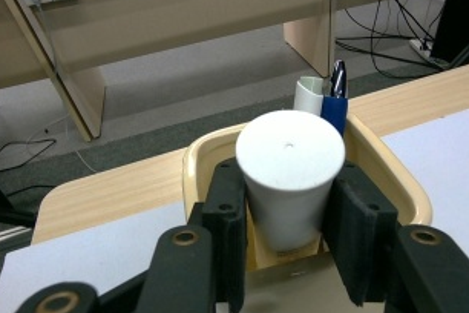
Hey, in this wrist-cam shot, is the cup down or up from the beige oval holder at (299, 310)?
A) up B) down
A
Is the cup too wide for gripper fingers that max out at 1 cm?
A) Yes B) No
A
